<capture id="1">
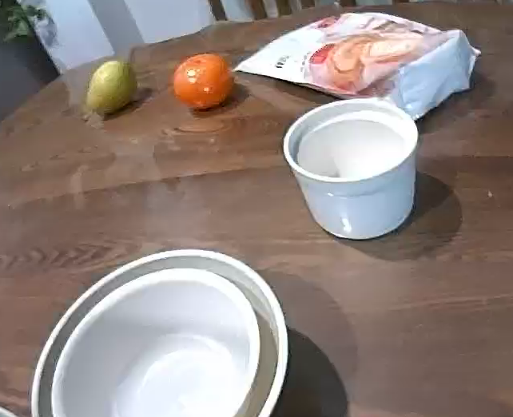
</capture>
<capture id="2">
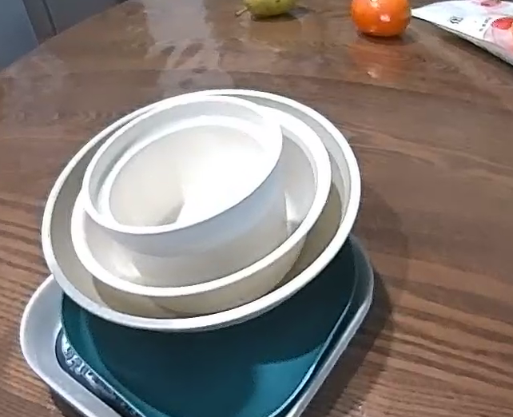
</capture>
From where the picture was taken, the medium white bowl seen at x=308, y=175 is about 214 millimeters away.
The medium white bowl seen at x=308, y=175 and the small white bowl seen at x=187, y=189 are 56 millimeters apart.
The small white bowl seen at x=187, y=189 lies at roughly 230 millimeters from the camera.
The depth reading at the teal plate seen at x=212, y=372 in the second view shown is 208 millimeters.
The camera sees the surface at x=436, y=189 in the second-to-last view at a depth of 344 millimeters.
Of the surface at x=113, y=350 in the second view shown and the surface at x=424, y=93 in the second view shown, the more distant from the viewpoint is the surface at x=424, y=93 in the second view shown.
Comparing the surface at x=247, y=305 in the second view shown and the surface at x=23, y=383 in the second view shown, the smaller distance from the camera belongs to the surface at x=247, y=305 in the second view shown.
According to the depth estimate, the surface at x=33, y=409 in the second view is 217 millimeters from the camera.
